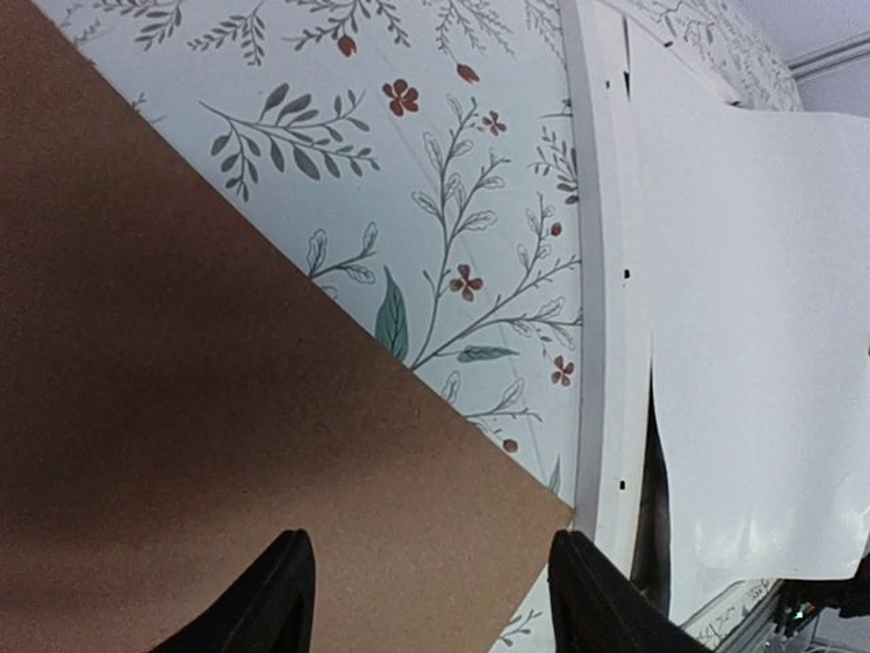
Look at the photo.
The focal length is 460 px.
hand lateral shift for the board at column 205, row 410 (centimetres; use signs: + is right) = -6.9
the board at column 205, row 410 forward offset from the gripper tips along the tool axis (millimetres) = 42
